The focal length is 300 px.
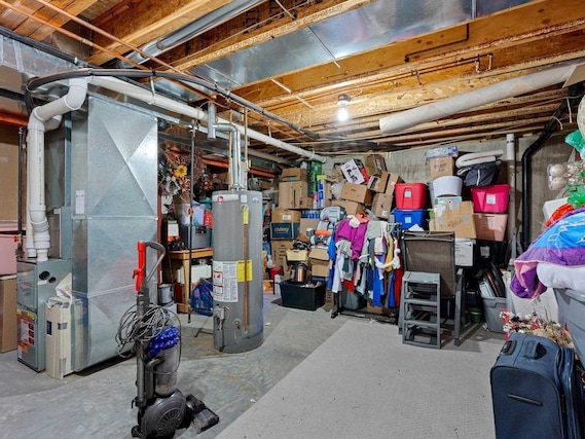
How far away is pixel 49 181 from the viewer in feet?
10.0

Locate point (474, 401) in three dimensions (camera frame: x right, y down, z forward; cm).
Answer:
(132, 132, 210)

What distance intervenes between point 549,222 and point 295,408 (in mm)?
2198

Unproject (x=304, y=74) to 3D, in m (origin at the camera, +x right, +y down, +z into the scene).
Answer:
(0.13, -1.43, 2.93)

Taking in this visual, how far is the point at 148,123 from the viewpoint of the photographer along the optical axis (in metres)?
3.10

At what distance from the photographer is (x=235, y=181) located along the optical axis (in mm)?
3167

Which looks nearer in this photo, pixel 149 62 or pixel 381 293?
pixel 149 62

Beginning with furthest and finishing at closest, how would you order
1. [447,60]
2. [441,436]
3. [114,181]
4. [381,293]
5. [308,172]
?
1. [308,172]
2. [381,293]
3. [114,181]
4. [447,60]
5. [441,436]

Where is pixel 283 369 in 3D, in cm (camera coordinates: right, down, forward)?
(-8, 134, 265)

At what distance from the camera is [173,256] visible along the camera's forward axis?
4.48 meters

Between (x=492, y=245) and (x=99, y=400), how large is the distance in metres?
4.69

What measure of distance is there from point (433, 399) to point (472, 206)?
2542 mm

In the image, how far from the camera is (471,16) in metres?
1.69

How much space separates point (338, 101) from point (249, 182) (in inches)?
123

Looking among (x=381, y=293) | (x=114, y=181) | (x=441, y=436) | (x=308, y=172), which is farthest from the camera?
(x=308, y=172)

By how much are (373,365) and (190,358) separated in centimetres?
173

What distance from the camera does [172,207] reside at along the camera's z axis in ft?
15.1

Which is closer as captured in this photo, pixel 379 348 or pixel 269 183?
pixel 379 348

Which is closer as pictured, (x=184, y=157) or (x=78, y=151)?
(x=78, y=151)

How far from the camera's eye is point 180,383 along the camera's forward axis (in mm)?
2453

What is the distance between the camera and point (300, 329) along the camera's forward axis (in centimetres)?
362

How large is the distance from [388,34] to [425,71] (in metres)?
1.00

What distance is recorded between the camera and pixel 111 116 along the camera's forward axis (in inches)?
110
